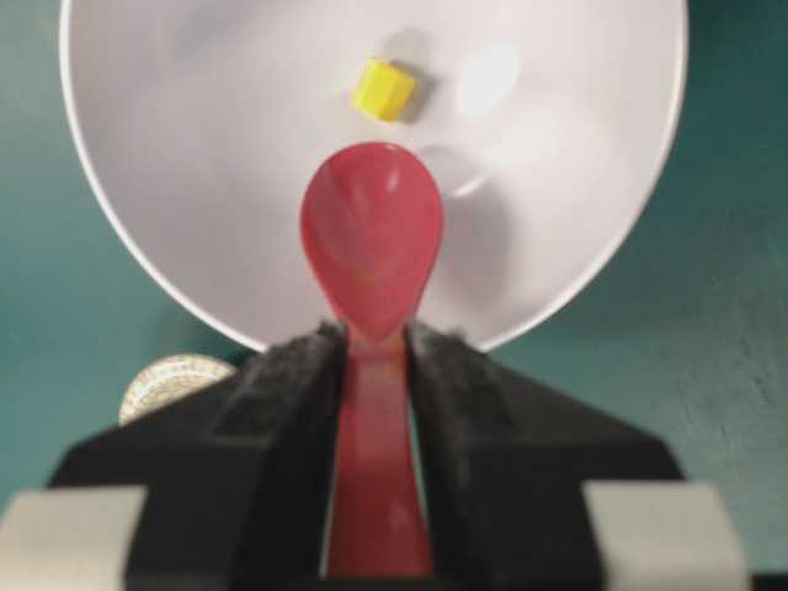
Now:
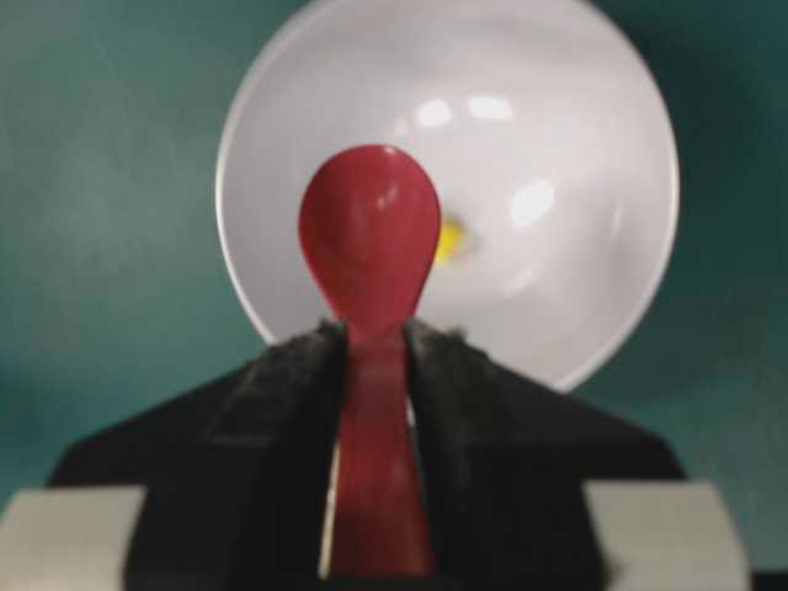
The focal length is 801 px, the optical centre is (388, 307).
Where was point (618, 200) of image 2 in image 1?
[600, 70]
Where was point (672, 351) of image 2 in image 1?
[654, 260]
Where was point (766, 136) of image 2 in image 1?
out of view
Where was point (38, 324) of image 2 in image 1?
out of view
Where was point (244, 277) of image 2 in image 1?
[100, 169]
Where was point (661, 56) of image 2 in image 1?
out of view
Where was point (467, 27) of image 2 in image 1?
out of view
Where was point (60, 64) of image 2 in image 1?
out of view
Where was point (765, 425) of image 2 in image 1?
[757, 351]
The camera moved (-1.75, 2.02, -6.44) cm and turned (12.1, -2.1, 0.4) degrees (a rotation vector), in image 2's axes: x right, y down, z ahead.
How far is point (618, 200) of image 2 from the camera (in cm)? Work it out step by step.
In image 1: (600, 70)
Lens distortion: small
With the camera's turn undone = (600, 70) rotated by (-12.1, 2.1, -0.4) degrees = (622, 243)
Disparity in y = 243 - 200 = 43 px
Pixels from centre = 243 - 307 = -64 px
Depth = (focal length · move down - pixels from centre · move ahead) / disparity = (801 · 2.02 - (-64) · (-6.44)) / 43 = (1618.02 - 412.16) / 43 = 1205.86 / 43 = 28.0 cm
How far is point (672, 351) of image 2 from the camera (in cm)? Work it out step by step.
In image 1: (654, 260)
Lens distortion: small
With the camera's turn undone = (654, 260) rotated by (-12.1, 2.1, -0.4) degrees = (690, 429)
Disparity in y = 429 - 351 = 78 px
Pixels from centre = 429 - 307 = 122 px
Depth = (focal length · move down - pixels from centre · move ahead) / disparity = (801 · 2.02 - 122 · (-6.44)) / 78 = (1618.02 - (-785.68)) / 78 = 2403.7 / 78 = 30.8 cm
